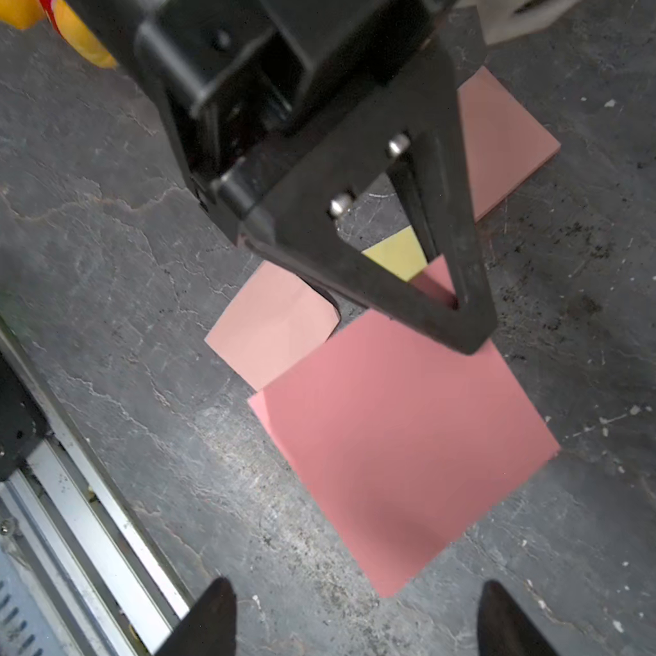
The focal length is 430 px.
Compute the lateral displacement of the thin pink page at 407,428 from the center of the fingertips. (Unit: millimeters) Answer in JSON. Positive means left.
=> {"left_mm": -14}
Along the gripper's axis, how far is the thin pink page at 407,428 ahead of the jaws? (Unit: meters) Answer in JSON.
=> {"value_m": 0.05}
